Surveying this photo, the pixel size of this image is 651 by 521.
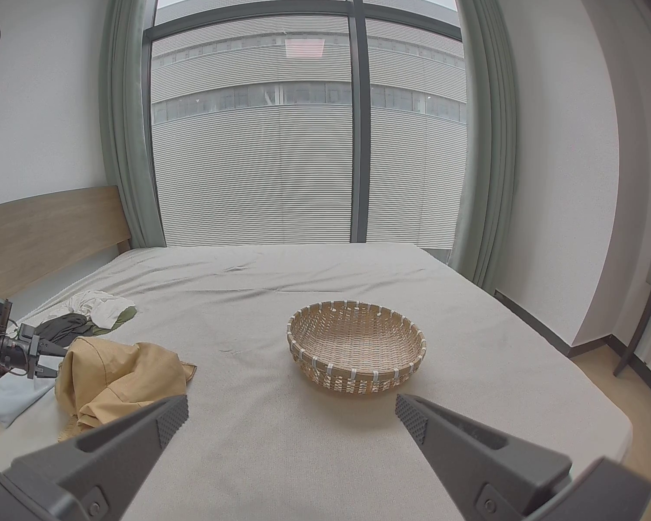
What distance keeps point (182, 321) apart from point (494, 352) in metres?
0.84

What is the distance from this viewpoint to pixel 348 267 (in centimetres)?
100.5

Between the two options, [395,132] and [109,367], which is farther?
[395,132]

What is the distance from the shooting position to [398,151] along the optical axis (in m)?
1.34

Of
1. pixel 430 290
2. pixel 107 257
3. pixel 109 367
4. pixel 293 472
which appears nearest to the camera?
pixel 293 472

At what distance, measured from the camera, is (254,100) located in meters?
1.25

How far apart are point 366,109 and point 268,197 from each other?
817mm

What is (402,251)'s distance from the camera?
130.3 cm

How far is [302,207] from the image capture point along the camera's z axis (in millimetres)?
1488

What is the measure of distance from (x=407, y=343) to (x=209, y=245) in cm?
143.2

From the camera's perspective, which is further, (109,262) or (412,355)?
(109,262)

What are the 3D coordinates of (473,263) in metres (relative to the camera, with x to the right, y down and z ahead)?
(1.034, 0.004, 1.458)

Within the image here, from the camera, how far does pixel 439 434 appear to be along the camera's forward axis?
64mm

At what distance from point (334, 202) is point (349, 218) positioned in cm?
14.7

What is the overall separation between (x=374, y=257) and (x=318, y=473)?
1011 mm

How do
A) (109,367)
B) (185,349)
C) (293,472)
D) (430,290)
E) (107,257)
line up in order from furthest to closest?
(107,257), (430,290), (185,349), (109,367), (293,472)

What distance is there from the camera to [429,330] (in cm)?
56.1

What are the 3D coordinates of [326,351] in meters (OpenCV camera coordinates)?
(0.005, 0.203, 0.483)

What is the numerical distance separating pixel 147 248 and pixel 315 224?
46.58 inches

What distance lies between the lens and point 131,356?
318 millimetres

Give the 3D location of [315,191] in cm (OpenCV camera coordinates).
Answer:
(-5.6, -45.6, 146.9)

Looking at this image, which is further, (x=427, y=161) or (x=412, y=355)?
(x=427, y=161)

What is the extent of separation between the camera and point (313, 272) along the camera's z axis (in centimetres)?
93.9
